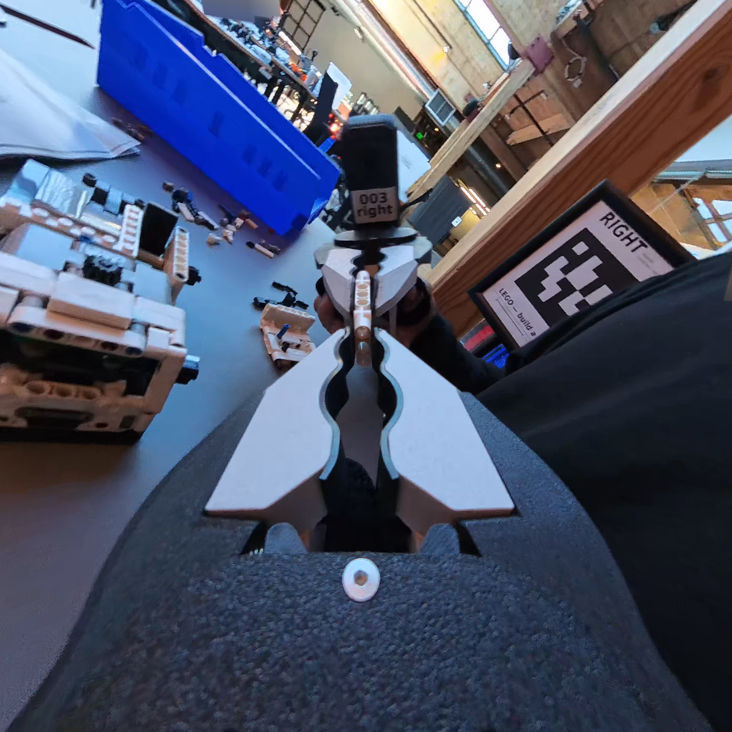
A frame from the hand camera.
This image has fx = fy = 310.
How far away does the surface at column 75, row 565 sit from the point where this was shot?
4.8 inches
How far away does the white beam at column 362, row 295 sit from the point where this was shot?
6.0 inches
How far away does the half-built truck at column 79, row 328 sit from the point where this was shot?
4.6 inches
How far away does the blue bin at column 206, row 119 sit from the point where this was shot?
14.9 inches
